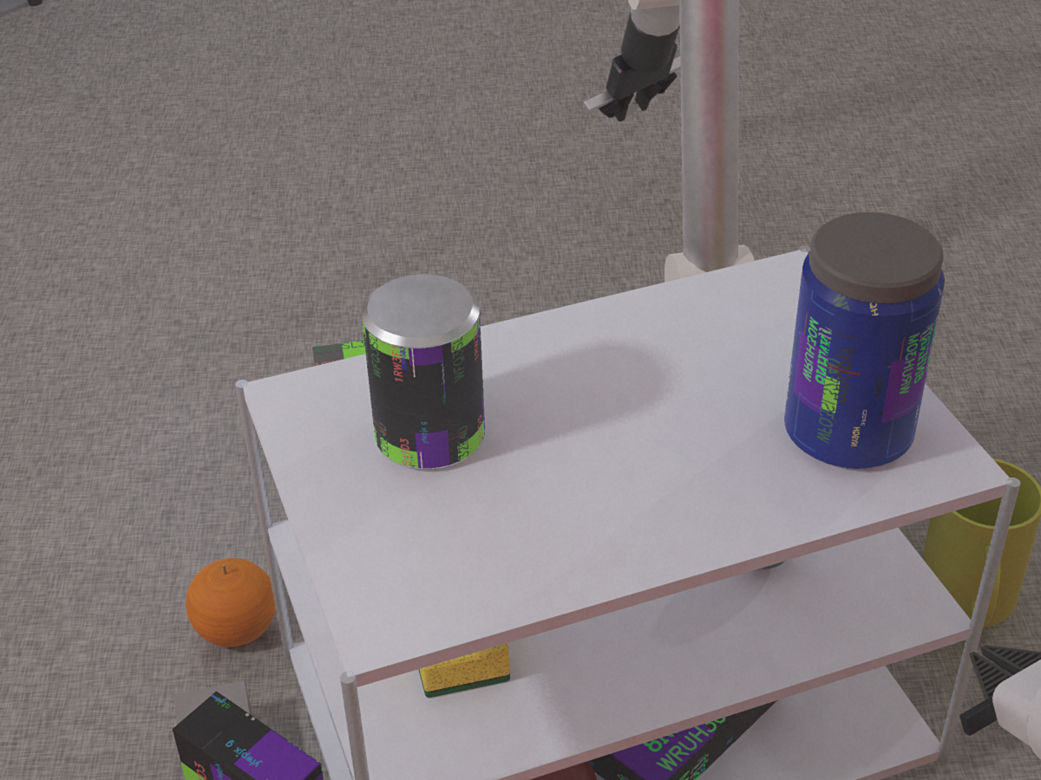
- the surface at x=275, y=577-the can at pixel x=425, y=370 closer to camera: the can at pixel x=425, y=370
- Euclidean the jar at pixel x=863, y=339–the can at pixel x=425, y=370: 0.27 m
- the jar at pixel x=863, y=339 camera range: 0.93 m
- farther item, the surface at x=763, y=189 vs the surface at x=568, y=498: the surface at x=763, y=189
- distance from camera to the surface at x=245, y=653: 1.27 m
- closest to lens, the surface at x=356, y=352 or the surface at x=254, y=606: the surface at x=254, y=606
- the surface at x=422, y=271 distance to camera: 1.68 m
